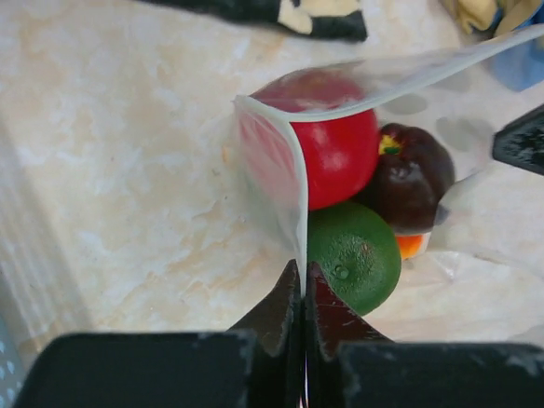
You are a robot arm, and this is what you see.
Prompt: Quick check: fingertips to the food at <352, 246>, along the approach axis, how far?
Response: 3.8 centimeters

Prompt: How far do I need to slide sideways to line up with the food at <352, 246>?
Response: 2.6 centimeters right

